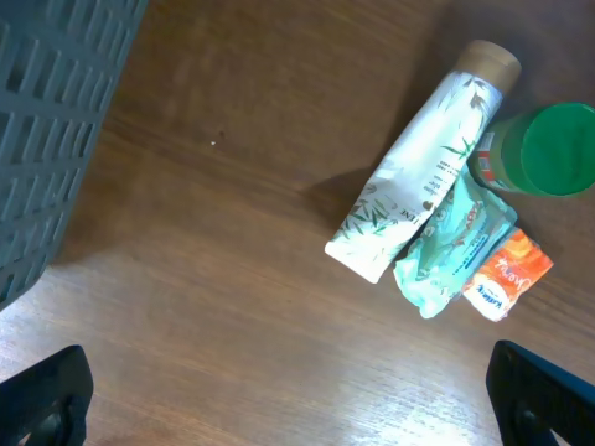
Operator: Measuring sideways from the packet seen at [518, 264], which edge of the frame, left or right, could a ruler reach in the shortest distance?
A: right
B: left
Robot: A: right
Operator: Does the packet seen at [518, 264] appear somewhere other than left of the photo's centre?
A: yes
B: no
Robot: A: yes
